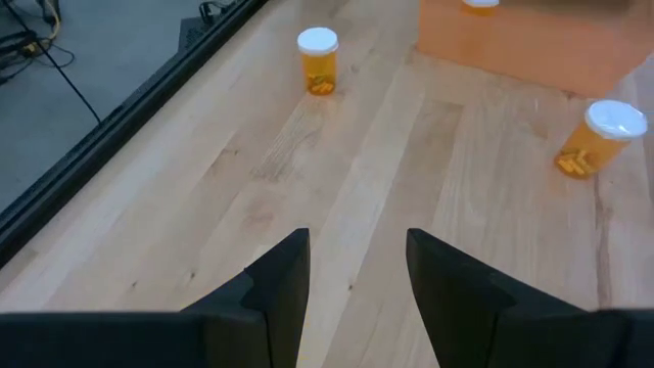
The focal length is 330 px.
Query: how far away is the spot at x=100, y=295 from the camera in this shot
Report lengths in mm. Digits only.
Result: 281
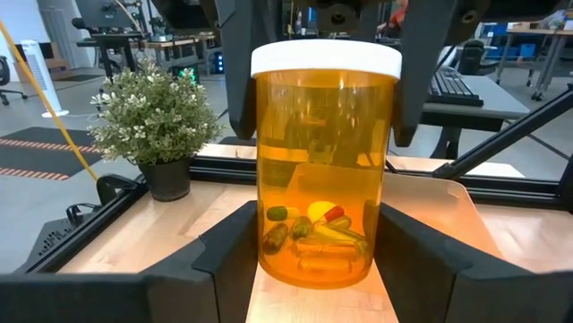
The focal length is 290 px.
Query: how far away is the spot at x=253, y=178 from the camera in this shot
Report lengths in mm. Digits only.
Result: 541
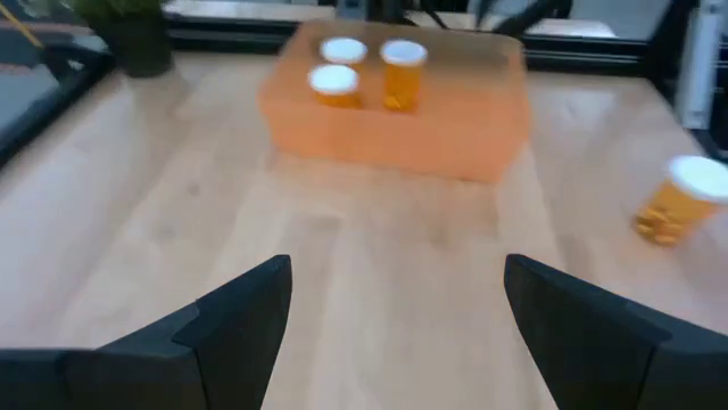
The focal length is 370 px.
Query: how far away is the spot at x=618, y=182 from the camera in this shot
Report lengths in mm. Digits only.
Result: 360
